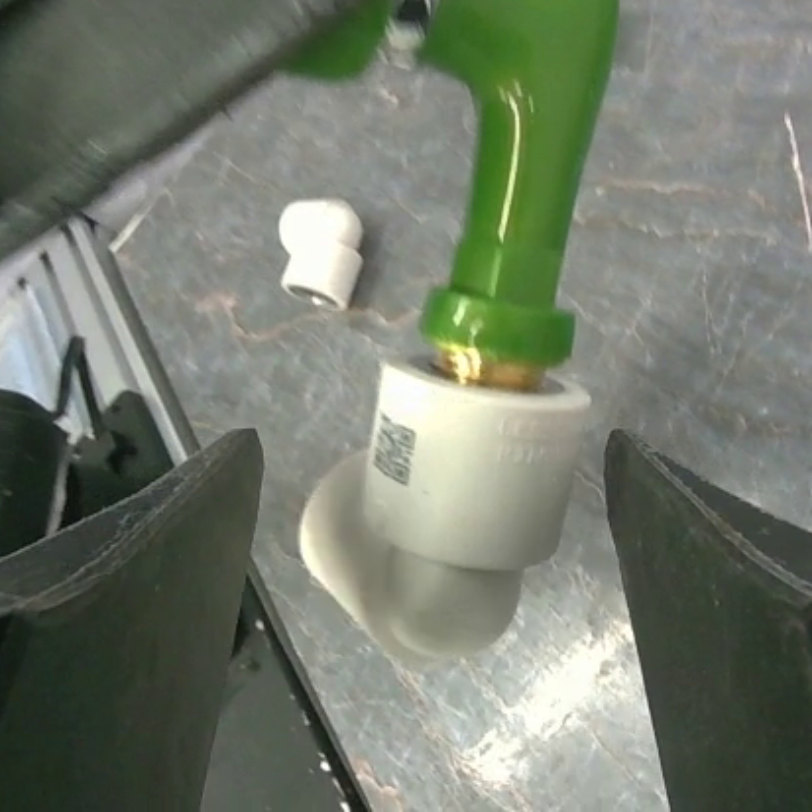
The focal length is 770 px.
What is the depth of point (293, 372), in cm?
43.3
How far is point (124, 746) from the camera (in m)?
0.085
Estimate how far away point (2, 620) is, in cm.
6.6
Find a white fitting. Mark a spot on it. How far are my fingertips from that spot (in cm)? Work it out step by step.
Where the fingertips would meet: at (433, 449), depth ≈ 14.9 cm
White fitting: at (321, 231), depth ≈ 41.4 cm
Ahead = object depth - fingertip depth = 41.4 - 14.9 = 26.5 cm
Right of the fingertips ≈ -6.3 cm
Down from the fingertips ≈ -8.0 cm
Total distance = sqrt(ahead^2 + right^2 + down^2) = sqrt(26.5^2 + (-6.3)^2 + (-8.0)^2) = 28.4 cm
